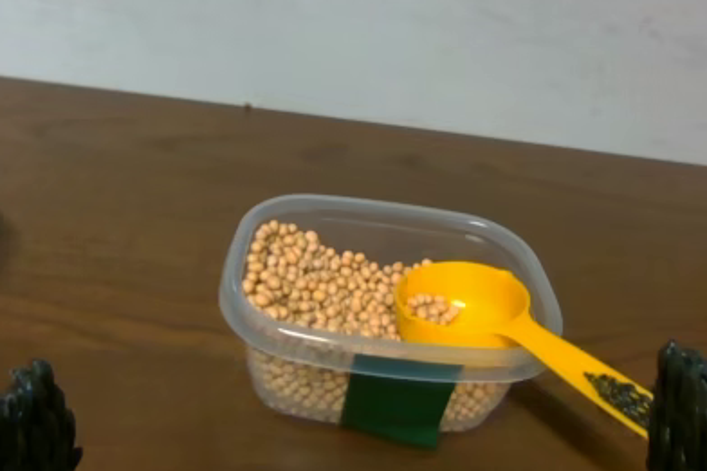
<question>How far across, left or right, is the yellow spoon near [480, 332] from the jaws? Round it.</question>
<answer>Around 6 cm to the right.</answer>
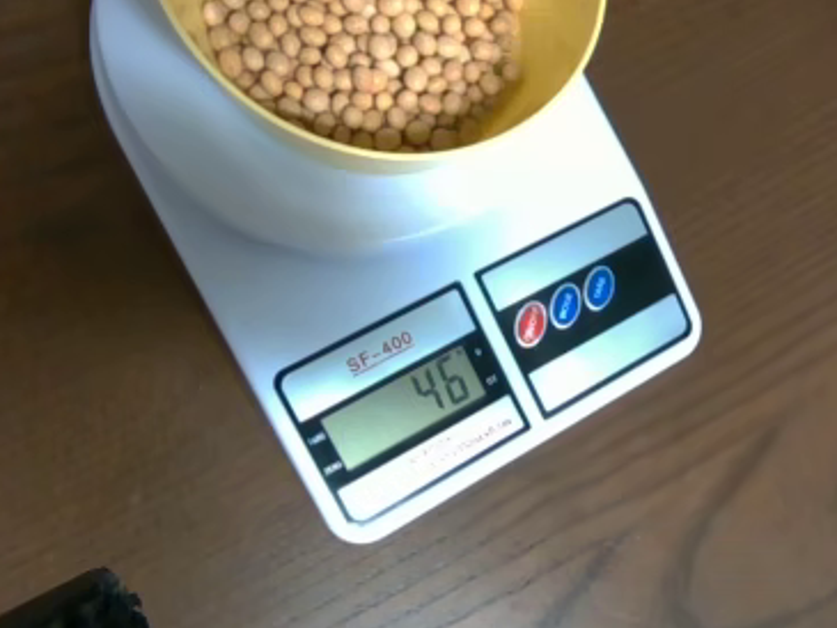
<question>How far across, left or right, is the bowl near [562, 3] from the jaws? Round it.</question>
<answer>Around 2 cm to the right.</answer>
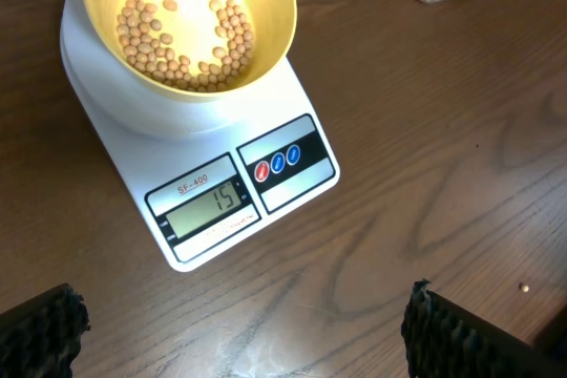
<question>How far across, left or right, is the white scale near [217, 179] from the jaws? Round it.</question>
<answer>Around 2 cm to the left.</answer>
